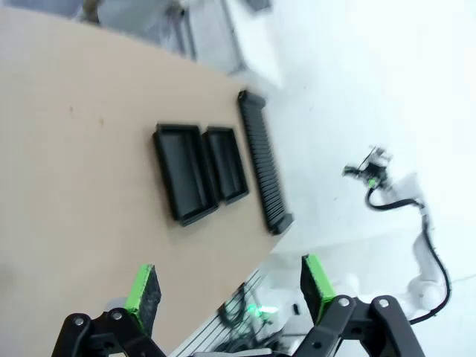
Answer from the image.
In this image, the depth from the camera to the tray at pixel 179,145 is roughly 55 centimeters.
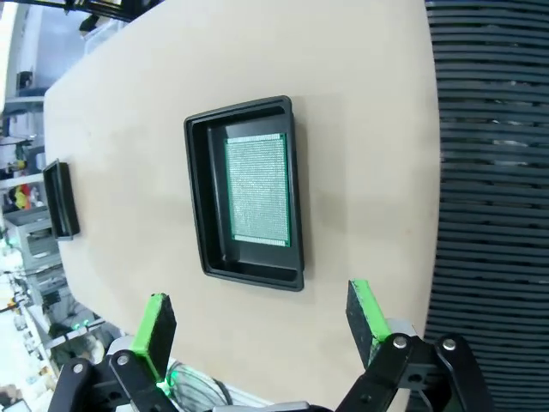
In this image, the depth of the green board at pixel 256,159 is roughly 33 centimeters.
